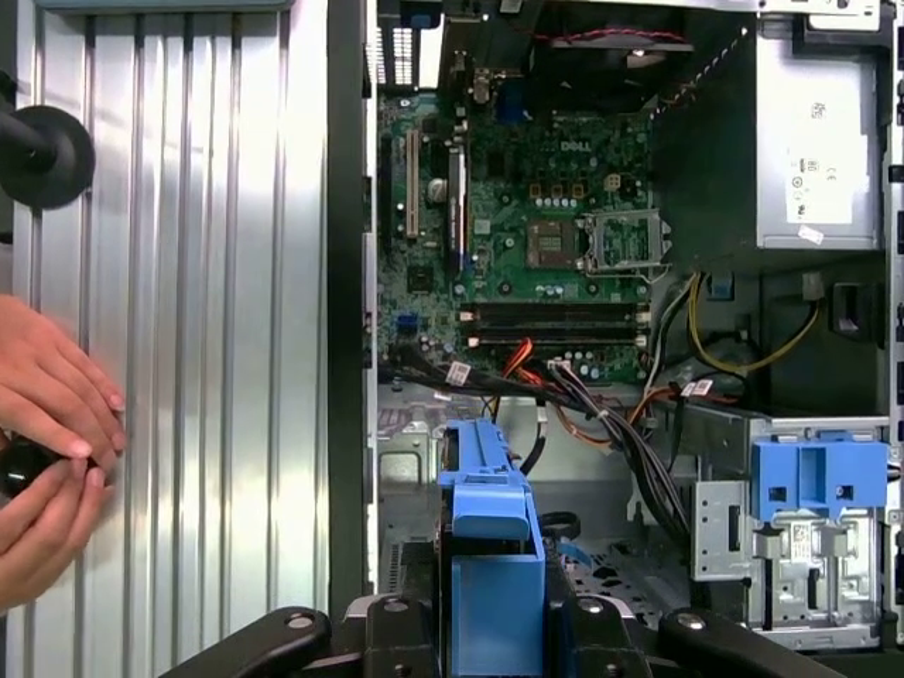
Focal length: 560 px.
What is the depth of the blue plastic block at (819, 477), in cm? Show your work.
Real size ~ 4.8 cm
Endpoints: (819, 437), (820, 514)
Size in the image = sqrt((820 - 819)**2 + (514 - 437)**2) = 77 px
Depth = focal length * real size / size in the image = 560 * 4.8 / 77 = 34.9 cm
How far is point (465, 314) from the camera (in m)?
0.450
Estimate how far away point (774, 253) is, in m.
0.362
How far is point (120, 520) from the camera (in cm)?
46.8
